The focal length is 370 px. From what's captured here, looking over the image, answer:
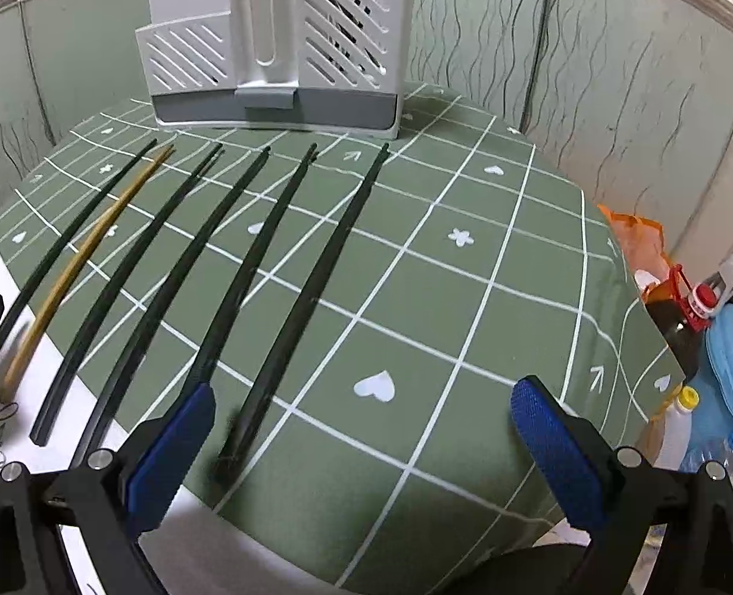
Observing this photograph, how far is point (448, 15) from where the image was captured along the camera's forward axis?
0.507 m

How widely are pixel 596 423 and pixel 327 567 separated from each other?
0.445 feet

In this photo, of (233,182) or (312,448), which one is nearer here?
(312,448)

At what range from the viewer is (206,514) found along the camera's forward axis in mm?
100

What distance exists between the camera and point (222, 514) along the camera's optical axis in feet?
0.333

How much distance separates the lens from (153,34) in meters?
0.212

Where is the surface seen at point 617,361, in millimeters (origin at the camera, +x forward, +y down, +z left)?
(162, 36, -135)

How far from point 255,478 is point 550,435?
96mm

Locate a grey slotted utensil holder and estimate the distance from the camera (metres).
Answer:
(275, 34), 0.217 metres

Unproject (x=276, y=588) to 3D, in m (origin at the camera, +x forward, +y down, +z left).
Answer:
(0.087, 0.093, 0.028)

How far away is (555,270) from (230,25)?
0.934 feet

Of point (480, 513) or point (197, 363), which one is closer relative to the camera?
point (480, 513)

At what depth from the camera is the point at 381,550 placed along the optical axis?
9.8 cm

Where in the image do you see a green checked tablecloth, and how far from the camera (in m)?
(454, 319), 0.159 m

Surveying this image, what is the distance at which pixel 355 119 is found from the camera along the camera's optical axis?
10.48 inches

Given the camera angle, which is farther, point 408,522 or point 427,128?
point 427,128

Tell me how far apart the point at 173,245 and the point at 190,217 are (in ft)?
0.081

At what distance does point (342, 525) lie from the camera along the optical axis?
0.103 metres

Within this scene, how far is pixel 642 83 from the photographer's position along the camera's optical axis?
1.375ft
